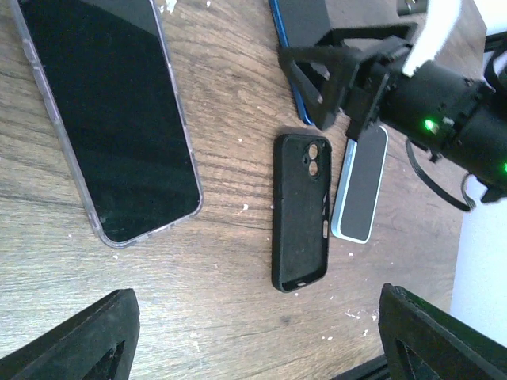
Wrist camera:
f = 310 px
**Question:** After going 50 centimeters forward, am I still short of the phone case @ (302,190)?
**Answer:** No.

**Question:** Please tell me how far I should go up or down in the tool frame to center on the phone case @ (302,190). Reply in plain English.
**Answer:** In the end effector's frame, the vertical correction needed to align with the phone case @ (302,190) is 5.5 centimeters down.

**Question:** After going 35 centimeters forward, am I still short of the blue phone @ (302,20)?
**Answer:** No.

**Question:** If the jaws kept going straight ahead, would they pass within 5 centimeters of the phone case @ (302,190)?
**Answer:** No.

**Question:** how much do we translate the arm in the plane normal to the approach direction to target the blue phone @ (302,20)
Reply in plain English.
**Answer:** It needs 4.1 centimeters to the right and 9.7 centimeters up.

